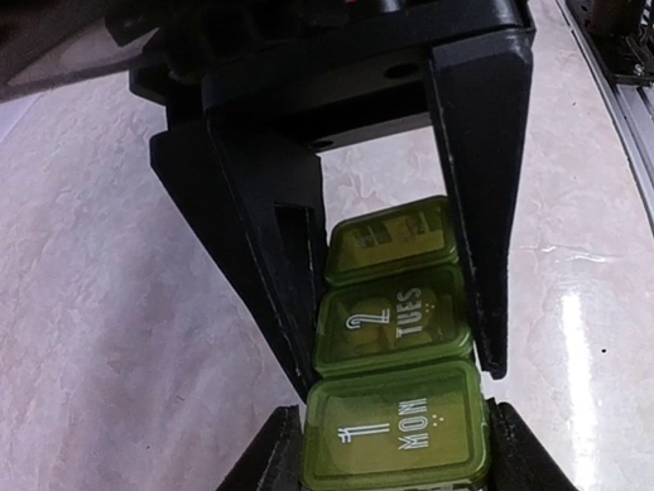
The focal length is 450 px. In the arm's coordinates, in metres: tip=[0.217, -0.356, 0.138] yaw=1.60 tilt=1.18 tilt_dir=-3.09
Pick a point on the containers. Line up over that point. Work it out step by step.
Containers: pixel (395, 325)
Going straight down, the gripper lands at: (391, 426)
Gap right in the picture ≈ 0.002 m
Gap up in the picture ≈ 0.023 m
Picture right, in the arm's axes = (cos(yaw), sin(yaw)) = (cos(1.60), sin(1.60)) = (-0.029, 1.000)
Picture up, in the arm's axes = (-sin(yaw), cos(yaw)) = (-1.000, -0.029)
Move = gap right × picture right + gap up × picture up = 0.002 × (-0.029, 1.000) + 0.023 × (-1.000, -0.029) = (-0.023, 0.001) m
Goal = tip + move = (0.217, -0.356) + (-0.023, 0.001) = (0.194, -0.355) m
Distance to move = √((-0.023)² + 0.001²) = 0.023 m
Lined up before moving (within 0.02 m)? 0.023 ≥ 0.02, so no
